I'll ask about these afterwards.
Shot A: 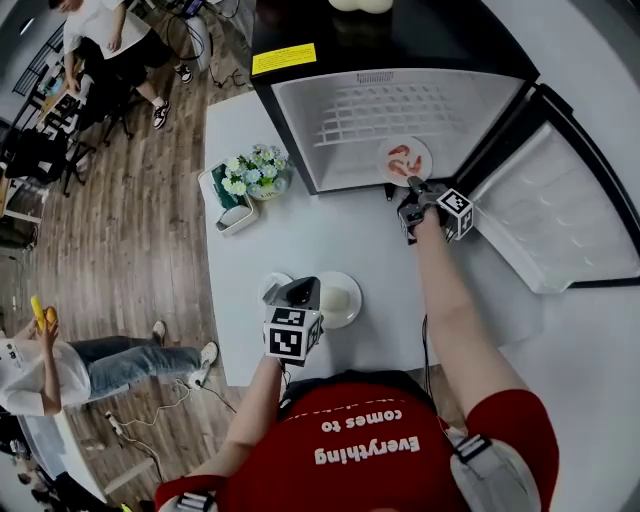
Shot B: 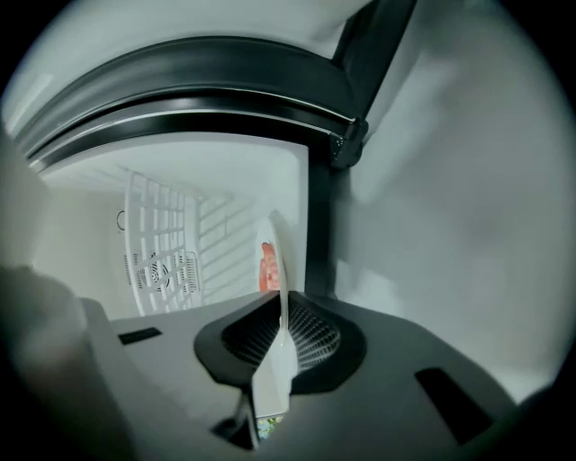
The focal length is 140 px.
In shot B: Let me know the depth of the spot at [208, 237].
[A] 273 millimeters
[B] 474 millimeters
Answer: A
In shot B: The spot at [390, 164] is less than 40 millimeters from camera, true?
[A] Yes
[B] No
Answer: B
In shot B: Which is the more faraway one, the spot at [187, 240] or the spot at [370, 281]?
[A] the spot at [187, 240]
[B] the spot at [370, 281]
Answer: A
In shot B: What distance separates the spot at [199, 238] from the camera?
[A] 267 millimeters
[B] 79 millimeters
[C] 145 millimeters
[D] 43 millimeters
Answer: A
